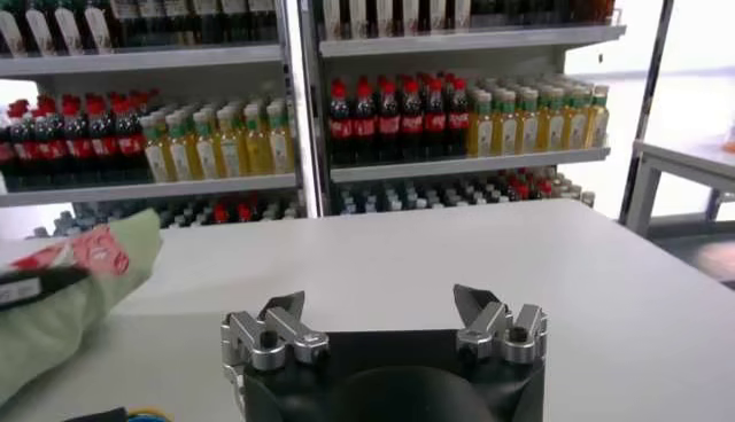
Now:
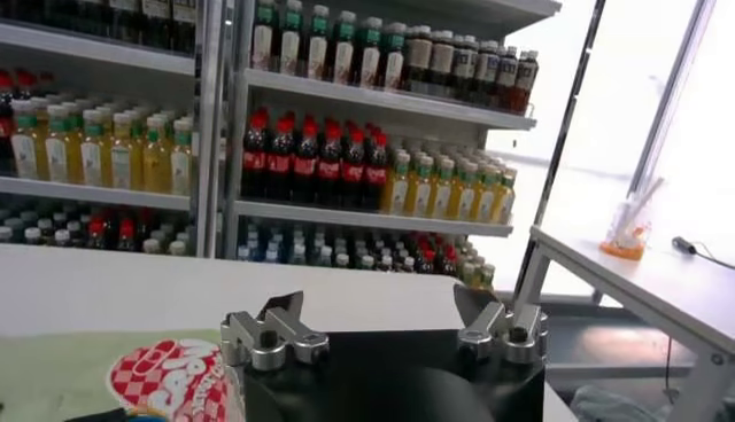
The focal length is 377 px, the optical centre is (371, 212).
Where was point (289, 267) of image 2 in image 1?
[414, 213]
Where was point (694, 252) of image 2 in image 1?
out of view
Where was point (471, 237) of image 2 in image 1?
[562, 167]
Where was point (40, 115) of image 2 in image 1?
[161, 126]
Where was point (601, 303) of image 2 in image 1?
[717, 218]
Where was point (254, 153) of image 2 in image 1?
[342, 121]
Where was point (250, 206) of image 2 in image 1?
[345, 173]
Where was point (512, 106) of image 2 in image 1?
[596, 16]
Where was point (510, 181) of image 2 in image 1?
[602, 99]
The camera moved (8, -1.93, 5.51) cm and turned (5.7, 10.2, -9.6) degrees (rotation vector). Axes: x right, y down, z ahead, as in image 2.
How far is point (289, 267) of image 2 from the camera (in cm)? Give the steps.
Match in image 1: (414, 213)
Lens distortion: small
With the camera's turn undone = (414, 213) rotated by (-5.7, -10.2, 9.6) degrees = (343, 252)
Shift in x = 343 - 289 = 54 px
Pixels from centre = 343 - 371 = -28 px
Depth = (focal length × move right - pixels from centre × move ahead) / shift = (377 × 8 - (-28) × 5.51) / 54 = (3016 - (-154.28)) / 54 = 3170.28 / 54 = 58.7 cm
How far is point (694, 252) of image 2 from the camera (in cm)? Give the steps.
Match in image 1: out of view, so can't triangulate
Depth ≈ 112.9 cm
